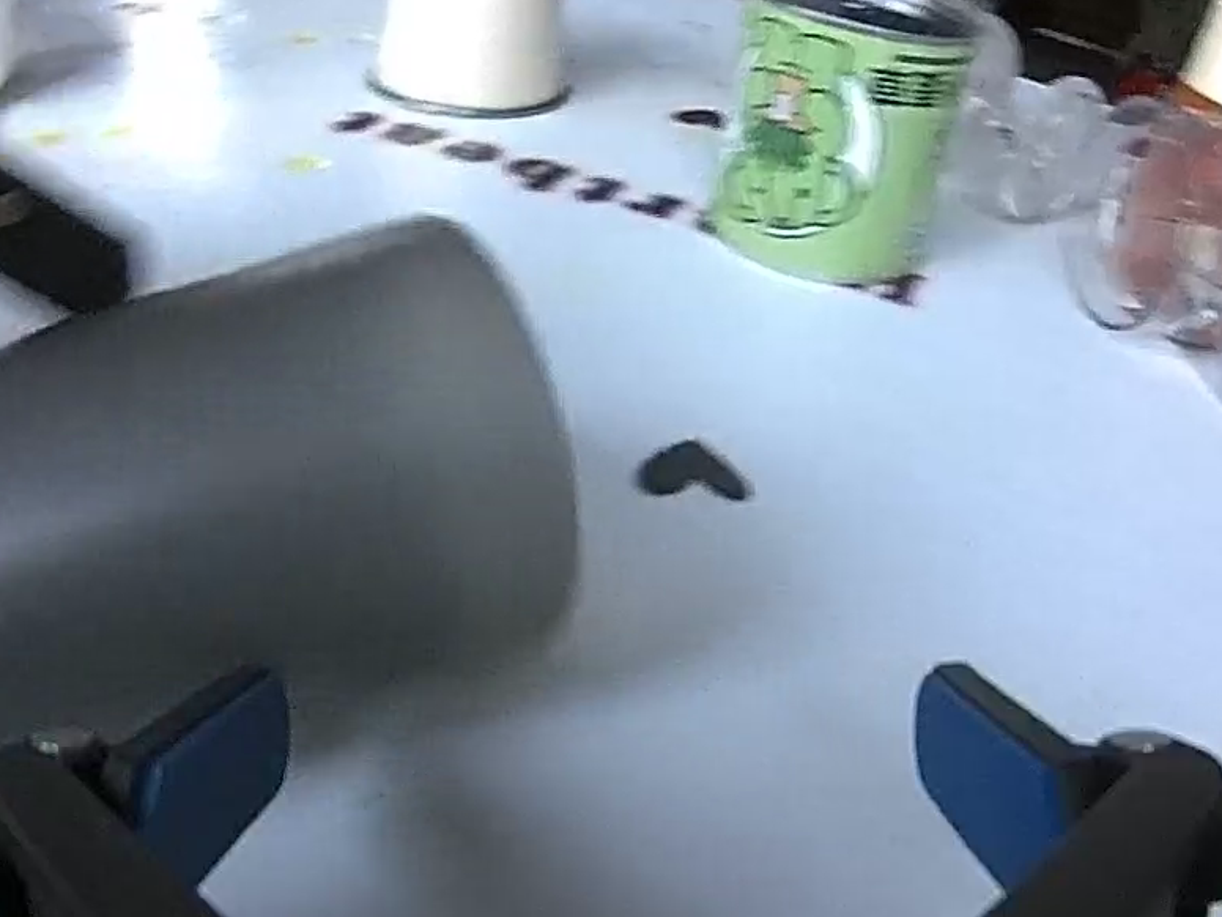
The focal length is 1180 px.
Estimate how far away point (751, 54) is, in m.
0.338
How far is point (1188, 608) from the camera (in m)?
0.241
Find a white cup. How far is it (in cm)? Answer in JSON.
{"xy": [470, 40], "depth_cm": 42.4}
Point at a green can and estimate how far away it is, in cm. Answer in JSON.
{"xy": [854, 68], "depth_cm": 31.7}
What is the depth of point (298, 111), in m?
0.416
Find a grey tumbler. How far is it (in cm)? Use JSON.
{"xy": [312, 460], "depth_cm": 13.7}
